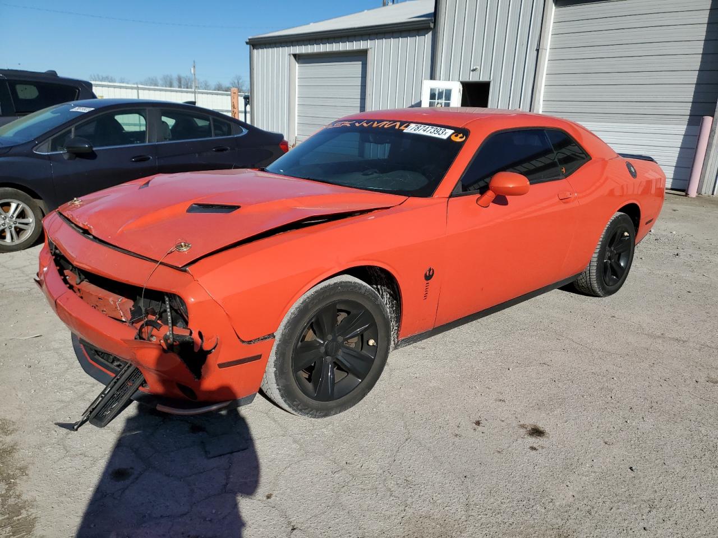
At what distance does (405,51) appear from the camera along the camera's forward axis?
43.3 feet

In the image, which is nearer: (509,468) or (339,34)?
(509,468)

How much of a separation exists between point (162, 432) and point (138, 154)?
3.92m

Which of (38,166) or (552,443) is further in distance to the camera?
(38,166)

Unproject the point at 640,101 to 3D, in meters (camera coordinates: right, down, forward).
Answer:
(5.41, -3.22, 10.21)

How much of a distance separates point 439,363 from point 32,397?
2349mm

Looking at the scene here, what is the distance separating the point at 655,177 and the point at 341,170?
10.4ft

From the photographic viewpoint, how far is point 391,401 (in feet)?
9.75

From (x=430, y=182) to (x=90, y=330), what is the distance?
6.41ft

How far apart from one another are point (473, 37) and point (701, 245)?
24.4 ft

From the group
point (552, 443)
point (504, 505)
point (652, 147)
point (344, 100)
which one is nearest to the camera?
point (504, 505)

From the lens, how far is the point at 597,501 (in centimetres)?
228

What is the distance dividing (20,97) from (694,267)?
30.3 feet

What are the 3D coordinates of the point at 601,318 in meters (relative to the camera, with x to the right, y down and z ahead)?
(1.97, 0.40, 4.33)

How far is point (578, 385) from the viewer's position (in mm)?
3244

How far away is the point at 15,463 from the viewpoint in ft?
7.65

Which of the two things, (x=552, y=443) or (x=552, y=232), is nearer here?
(x=552, y=443)

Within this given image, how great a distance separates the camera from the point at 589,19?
10.6 metres

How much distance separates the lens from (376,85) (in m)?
13.8

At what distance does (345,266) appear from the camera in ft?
8.36

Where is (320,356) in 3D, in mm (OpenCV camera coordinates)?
(-191, 437, 2650)

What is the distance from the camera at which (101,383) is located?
278 cm

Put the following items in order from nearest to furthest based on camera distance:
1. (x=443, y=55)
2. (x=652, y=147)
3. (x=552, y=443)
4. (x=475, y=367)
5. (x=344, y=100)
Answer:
(x=552, y=443), (x=475, y=367), (x=652, y=147), (x=443, y=55), (x=344, y=100)
